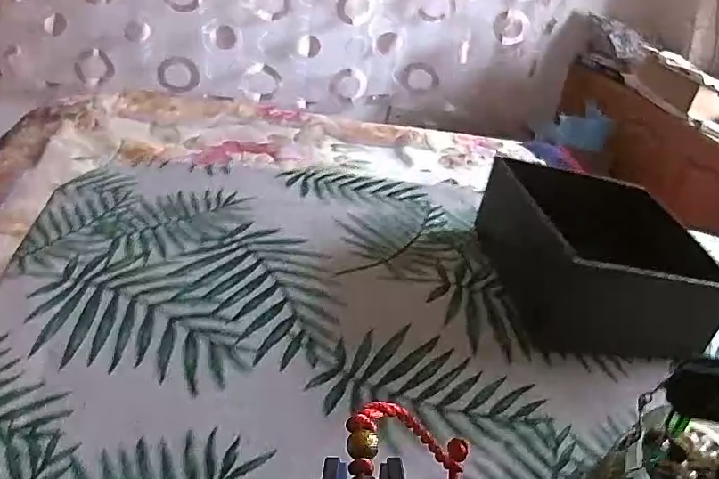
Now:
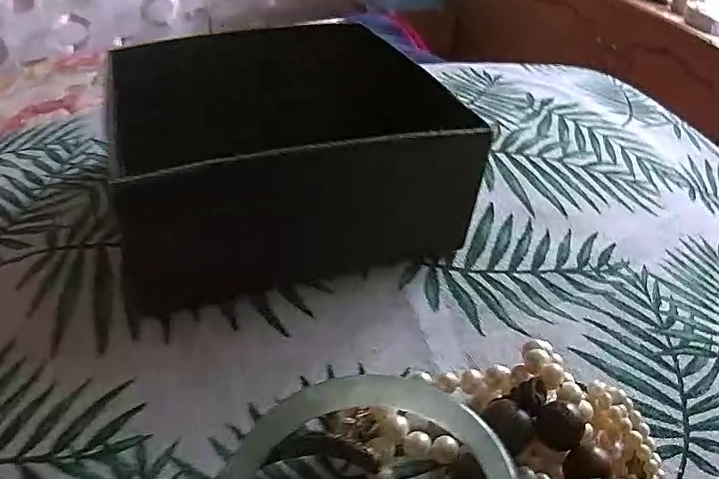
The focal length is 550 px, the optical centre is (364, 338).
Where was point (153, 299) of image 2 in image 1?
[544, 340]
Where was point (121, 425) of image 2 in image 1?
[534, 408]
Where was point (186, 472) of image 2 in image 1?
[578, 443]
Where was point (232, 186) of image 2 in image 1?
[626, 286]
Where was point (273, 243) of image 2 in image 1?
[623, 325]
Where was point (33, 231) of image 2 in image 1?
[423, 263]
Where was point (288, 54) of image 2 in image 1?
[601, 199]
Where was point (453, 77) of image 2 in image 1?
hidden
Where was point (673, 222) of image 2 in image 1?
out of view
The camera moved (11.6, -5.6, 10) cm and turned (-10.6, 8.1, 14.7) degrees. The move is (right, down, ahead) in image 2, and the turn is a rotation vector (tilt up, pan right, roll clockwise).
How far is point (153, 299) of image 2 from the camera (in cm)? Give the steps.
In image 1: (544, 340)
Lens distortion: too large to triangulate
Estimated depth ≈ 17.2 cm
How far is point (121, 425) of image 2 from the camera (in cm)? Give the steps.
In image 1: (534, 408)
Lens distortion: too large to triangulate
Estimated depth ≈ 15.1 cm
